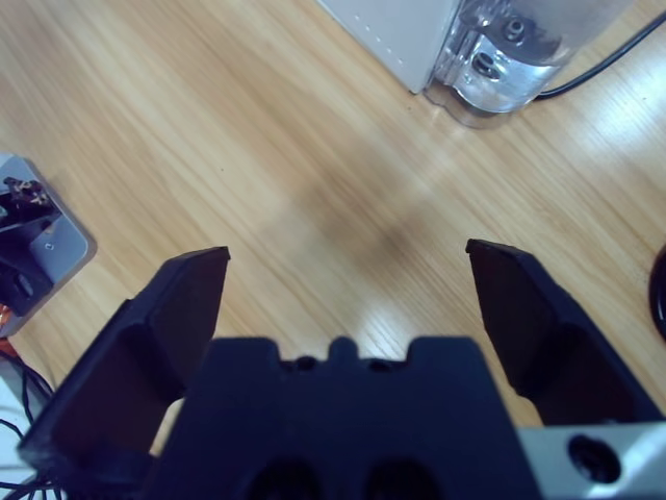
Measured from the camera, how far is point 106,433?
2.42 inches

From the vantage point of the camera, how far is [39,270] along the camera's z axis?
23.3cm

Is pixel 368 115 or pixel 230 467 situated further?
pixel 368 115

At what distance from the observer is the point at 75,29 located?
10.16 inches

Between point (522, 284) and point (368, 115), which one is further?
point (368, 115)

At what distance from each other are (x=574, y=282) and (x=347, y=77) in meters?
0.24

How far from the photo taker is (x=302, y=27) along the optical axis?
256 mm

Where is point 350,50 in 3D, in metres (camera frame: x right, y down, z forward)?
(0.007, -0.176, 0.254)

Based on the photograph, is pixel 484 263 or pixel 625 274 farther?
pixel 625 274

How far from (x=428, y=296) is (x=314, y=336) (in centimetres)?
9.4

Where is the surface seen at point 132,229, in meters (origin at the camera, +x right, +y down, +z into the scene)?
(-0.167, -0.028, 0.246)

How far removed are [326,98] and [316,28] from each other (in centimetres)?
6.1

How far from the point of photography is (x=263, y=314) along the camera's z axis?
241 millimetres

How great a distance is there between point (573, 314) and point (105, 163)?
0.32 m

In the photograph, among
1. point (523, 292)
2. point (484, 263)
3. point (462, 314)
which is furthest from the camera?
point (462, 314)

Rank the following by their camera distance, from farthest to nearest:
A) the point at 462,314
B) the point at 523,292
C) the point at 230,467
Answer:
the point at 462,314 > the point at 523,292 > the point at 230,467

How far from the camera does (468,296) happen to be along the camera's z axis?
0.24m

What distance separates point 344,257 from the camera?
0.798 feet

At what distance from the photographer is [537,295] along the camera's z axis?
0.08m

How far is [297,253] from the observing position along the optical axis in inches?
9.60

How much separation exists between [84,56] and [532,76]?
349mm

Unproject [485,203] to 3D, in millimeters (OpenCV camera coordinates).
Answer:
(114, -48, 245)

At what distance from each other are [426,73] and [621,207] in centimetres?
18.8
